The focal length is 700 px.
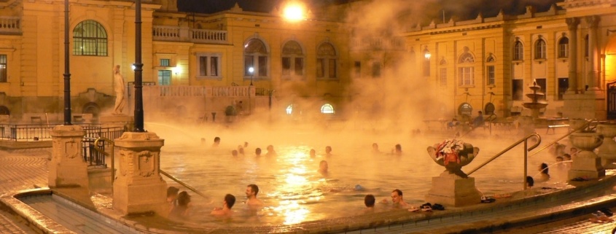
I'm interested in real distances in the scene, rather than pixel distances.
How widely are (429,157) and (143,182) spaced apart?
15.7m

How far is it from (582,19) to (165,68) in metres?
27.6

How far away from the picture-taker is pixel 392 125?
42.3 meters

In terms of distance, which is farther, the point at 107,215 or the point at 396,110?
the point at 396,110

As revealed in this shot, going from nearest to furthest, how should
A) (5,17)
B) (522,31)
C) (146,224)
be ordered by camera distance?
(146,224) < (5,17) < (522,31)

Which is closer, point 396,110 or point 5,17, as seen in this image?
point 5,17

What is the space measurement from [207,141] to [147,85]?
12.6 m

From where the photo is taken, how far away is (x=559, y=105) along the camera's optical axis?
4872cm

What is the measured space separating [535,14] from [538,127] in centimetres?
1890

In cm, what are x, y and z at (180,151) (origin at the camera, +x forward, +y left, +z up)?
(2748, 500, -134)

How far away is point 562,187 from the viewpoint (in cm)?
1316

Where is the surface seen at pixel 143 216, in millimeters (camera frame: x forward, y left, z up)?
(10438, 2451, -1486)

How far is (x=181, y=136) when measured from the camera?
34.6m

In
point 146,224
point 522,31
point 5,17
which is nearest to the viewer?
point 146,224

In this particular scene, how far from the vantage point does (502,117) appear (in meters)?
46.5

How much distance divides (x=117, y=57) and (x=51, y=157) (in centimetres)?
3200

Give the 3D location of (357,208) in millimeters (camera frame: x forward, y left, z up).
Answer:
(14289, -1010, -1856)

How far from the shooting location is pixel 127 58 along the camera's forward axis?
46469mm

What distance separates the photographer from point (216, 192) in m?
16.9

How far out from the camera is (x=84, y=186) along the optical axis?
14.6 meters

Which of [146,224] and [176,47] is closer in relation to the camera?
[146,224]

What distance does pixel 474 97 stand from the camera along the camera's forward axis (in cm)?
5416

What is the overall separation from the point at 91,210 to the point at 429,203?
5.45m
